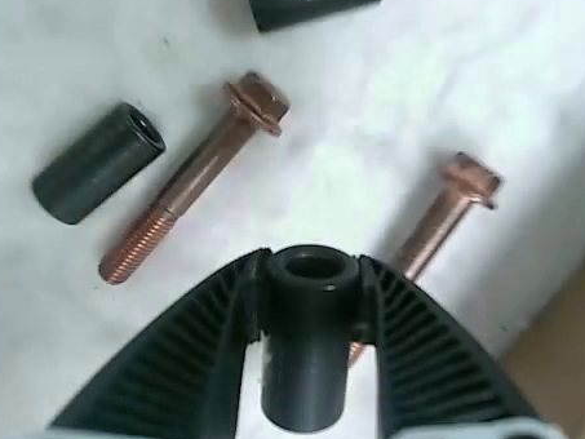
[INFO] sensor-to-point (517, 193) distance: 6.8in
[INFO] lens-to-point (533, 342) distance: 7.0in
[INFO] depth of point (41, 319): 7.1in
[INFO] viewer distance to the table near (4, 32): 6.3in
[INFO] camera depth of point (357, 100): 6.5in
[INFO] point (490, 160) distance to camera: 6.7in
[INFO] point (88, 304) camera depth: 7.1in
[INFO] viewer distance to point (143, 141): 6.1in
